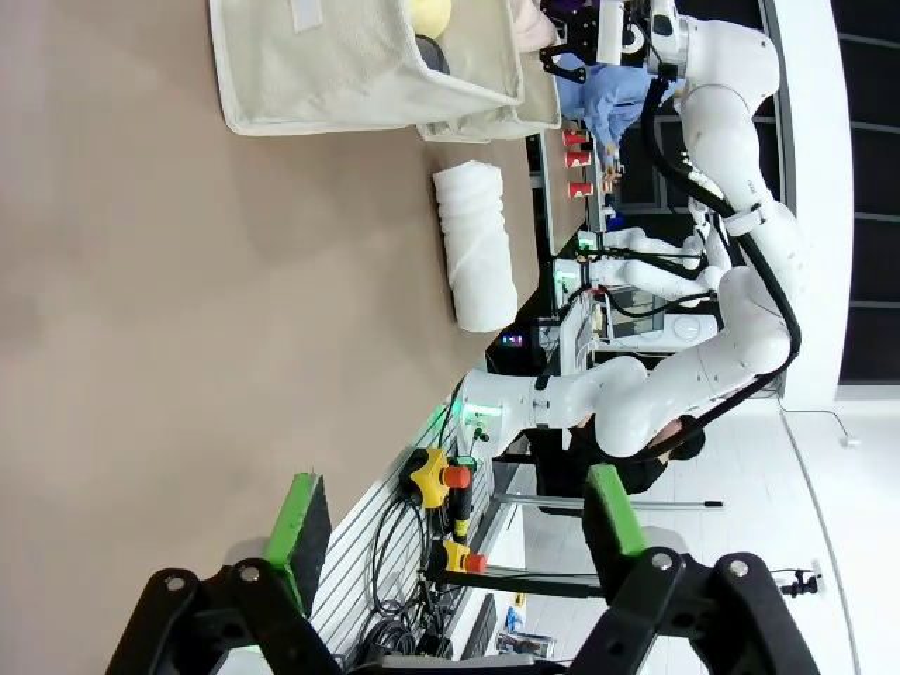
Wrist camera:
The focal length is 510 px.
How long is the white towel at (474, 251) in reality? -> It comes to about 20.8 centimetres.
Let me know whether the white towel at (474, 251) exceeds 3.5 centimetres in width. Answer yes or no. -> Yes.
Give the depth of the baskets at (352, 78) relative to the camera. -> It's about 25.9 centimetres away.
How far into the scene is the white towel at (474, 251), counting from the camera? -> It's roughly 59.6 centimetres from the lens.
